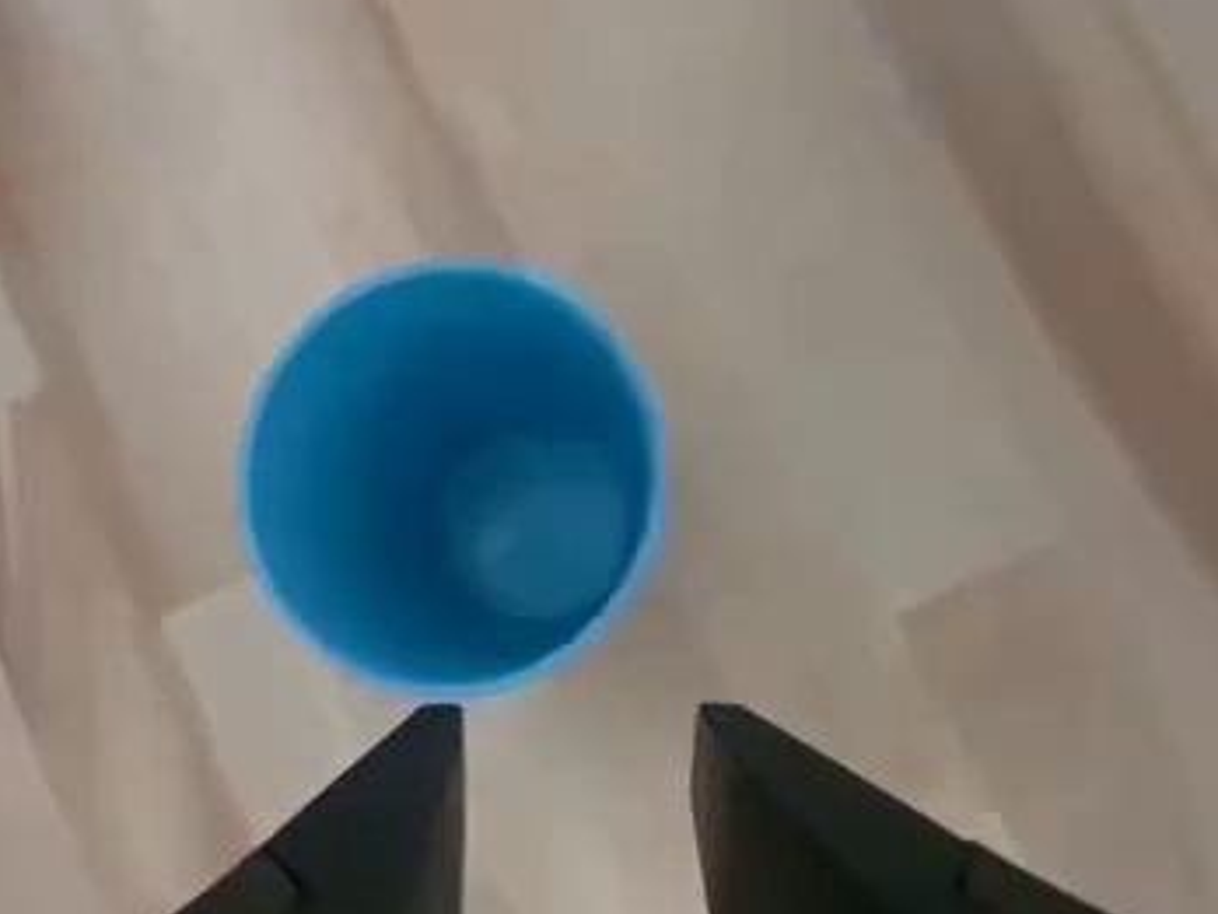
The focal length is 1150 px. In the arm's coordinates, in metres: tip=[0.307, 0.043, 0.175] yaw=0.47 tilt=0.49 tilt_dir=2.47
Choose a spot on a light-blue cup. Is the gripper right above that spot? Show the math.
Light-blue cup: at (453, 471)
Spot straight below the gripper: (688, 684)
Error right in the image: about -0.061 m
Error up in the image: about 0.057 m
Image right, in the arm's axes = (cos(yaw), sin(yaw)) = (cos(0.47), sin(0.47)) = (0.892, 0.453)
Image up, in the arm's axes = (-sin(yaw), cos(yaw)) = (-0.453, 0.892)
Move = error right * image right + error up * image up = -0.061 * (0.892, 0.453) + 0.057 * (-0.453, 0.892) = (-0.080, 0.023) m
Target = tip + move = (0.307, 0.043) + (-0.080, 0.023) = (0.227, 0.066) m
Distance to move = sqrt((-0.080)^2 + 0.023^2) = 0.083 m
Lined up (within 0.02 m)? 0.083 >= 0.02, so no
